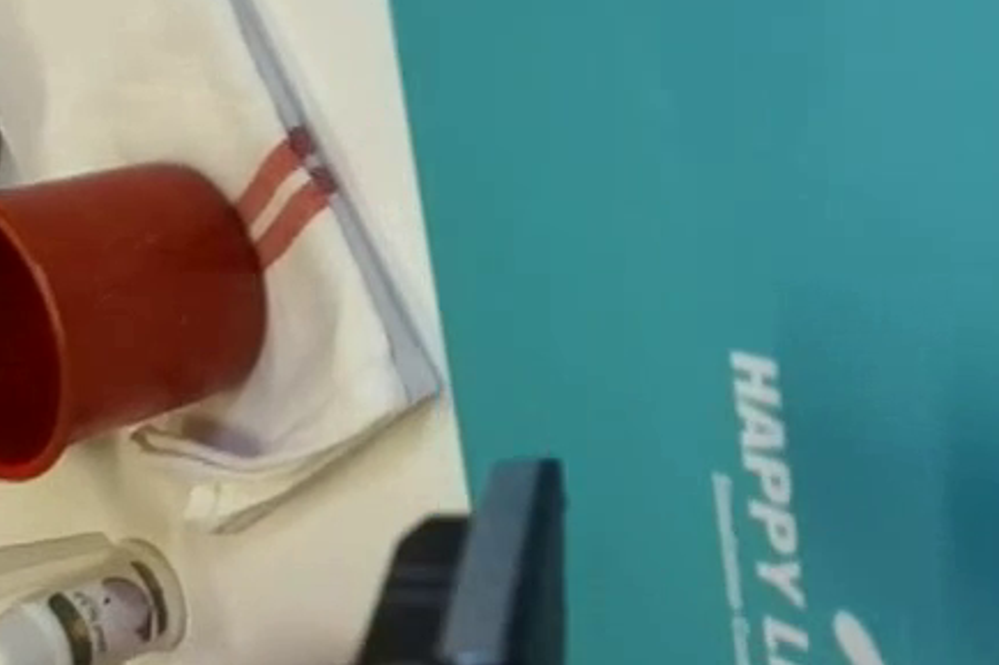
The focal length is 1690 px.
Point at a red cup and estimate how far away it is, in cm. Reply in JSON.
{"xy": [146, 286], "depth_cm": 50.4}
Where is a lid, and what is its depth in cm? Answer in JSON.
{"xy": [882, 8], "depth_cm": 16.9}
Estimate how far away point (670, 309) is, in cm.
21.2
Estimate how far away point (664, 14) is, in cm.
19.8
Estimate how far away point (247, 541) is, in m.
0.586
